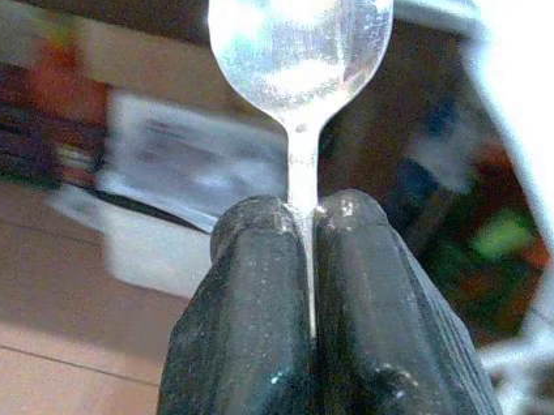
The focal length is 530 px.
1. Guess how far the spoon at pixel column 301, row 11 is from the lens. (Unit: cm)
11.4 cm
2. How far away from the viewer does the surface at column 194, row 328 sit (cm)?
6.6 cm
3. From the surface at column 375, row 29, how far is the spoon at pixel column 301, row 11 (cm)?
1.7 cm
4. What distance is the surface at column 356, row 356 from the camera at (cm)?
6.0 cm
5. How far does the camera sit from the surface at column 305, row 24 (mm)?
114 mm
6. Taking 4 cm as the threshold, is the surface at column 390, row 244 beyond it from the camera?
yep
